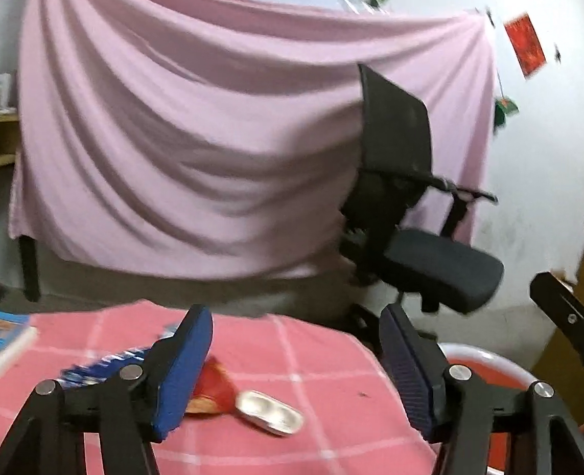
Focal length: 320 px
Input: In this picture, how far from the camera is the pink checked tablecloth near (239, 473)?
[A] 6.8 in
[B] 3.1 in
Output: [A]
Input: Estimate the distance between the camera and the silvery foil blister tray near (270, 411).
[A] 9.1 in
[B] 6.1 in
Output: [A]
Input: Need the farther of the red wrapper near (211, 388) and the pink hanging sheet near (214, 130) from the camera.
[A] the red wrapper
[B] the pink hanging sheet
Output: [B]
Input: Does the camera see the spot at (428, 348) at a greater distance than the spot at (477, 152)?
[A] Yes
[B] No
Output: [B]
Input: Can you tell me which is farther away, the spot at (233, 272) or the spot at (358, 276)?
[A] the spot at (233, 272)
[B] the spot at (358, 276)
Output: [A]
Input: Please tell me the depth of the spot at (474, 58) as seen from the camera.
[A] 63.6 in
[B] 162.5 in
[C] 39.8 in
[D] 101.6 in
Output: [C]
